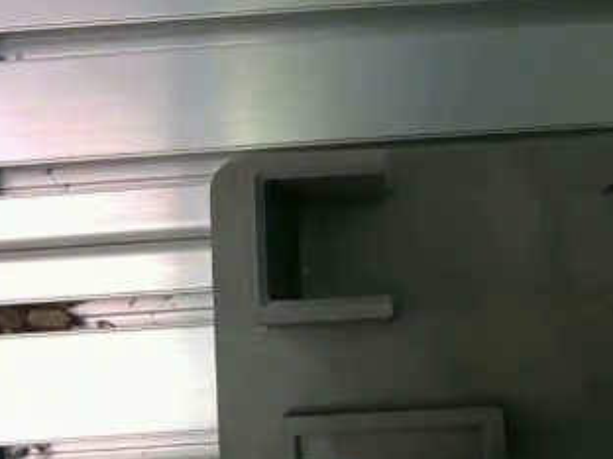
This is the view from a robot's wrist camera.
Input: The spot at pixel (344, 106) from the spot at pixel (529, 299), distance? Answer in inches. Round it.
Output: 3
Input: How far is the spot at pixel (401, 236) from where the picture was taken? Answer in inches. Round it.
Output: 8
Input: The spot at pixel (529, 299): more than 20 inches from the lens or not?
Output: no
